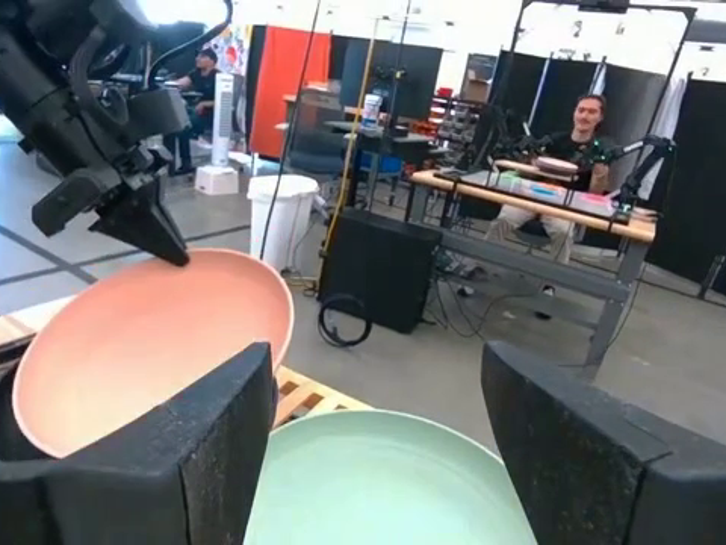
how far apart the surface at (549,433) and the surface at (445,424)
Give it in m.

2.13 meters

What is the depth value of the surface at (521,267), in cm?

276 centimeters

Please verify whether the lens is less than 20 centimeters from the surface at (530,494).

yes

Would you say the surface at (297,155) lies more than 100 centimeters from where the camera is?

yes

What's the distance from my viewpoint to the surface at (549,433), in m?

0.08 meters

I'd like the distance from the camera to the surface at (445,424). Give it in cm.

210 centimeters

